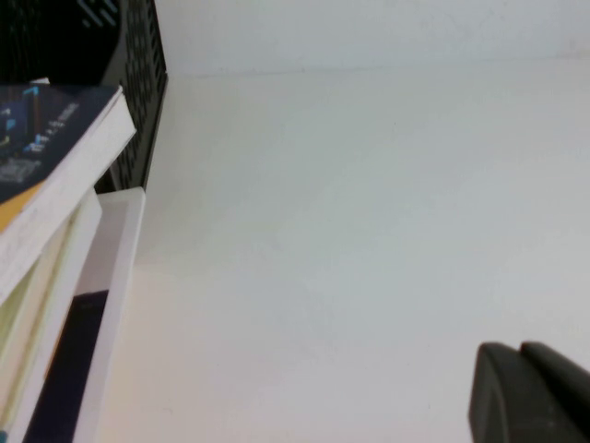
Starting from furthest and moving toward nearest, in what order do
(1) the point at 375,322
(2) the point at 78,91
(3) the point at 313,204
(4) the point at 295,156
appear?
(4) the point at 295,156 → (3) the point at 313,204 → (1) the point at 375,322 → (2) the point at 78,91

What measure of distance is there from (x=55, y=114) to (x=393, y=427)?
210 millimetres

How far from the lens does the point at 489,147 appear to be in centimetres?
45.8

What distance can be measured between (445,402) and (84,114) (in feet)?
0.715

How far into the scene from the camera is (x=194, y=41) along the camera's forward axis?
54.4 cm

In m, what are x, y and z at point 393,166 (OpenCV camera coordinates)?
(0.079, -0.053, 0.441)

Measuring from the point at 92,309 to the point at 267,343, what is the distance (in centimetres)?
9.6

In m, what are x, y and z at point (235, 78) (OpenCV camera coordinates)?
(-0.058, -0.155, 0.562)

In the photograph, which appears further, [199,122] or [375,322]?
[199,122]

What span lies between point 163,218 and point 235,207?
0.169ft

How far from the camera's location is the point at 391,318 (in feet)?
1.067

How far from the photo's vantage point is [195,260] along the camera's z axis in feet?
1.200

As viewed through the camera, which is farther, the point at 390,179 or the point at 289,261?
the point at 390,179

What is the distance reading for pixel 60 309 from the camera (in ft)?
0.781

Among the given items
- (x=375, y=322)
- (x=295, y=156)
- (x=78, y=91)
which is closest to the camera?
(x=78, y=91)

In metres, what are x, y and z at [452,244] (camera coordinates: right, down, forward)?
(0.106, 0.007, 0.373)

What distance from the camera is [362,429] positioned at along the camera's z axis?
0.898ft

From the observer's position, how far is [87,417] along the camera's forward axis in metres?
0.229

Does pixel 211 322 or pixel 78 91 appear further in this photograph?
pixel 211 322

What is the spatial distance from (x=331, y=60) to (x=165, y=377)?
14.99 inches

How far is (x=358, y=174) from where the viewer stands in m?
0.434

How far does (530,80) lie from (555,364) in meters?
0.506

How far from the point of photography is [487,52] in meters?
0.568
